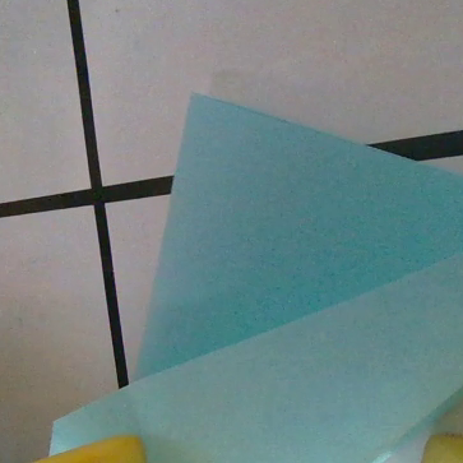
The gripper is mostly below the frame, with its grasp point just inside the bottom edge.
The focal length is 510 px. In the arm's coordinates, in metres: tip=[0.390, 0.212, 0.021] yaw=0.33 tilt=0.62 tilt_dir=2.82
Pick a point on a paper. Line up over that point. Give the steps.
Paper: pixel (350, 281)
Going straight down, the gripper lands at: (298, 450)
Error right in the picture ≈ 0.006 m
Error up in the picture ≈ 0.032 m
Picture right, in the arm's axes = (cos(yaw), sin(yaw)) = (cos(0.33), sin(0.33)) = (0.946, 0.324)
Picture up, in the arm's axes = (-sin(yaw), cos(yaw)) = (-0.324, 0.946)
Move = error right × picture right + error up × picture up = 0.006 × (0.946, 0.324) + 0.032 × (-0.324, 0.946) = (-0.005, 0.032) m
New position = tip + move = (0.390, 0.212) + (-0.005, 0.032) = (0.385, 0.244) m
Distance to move = √((-0.005)² + 0.032²) = 0.032 m
Lined up already (within 0.02 m)? 0.032 ≥ 0.02, so no
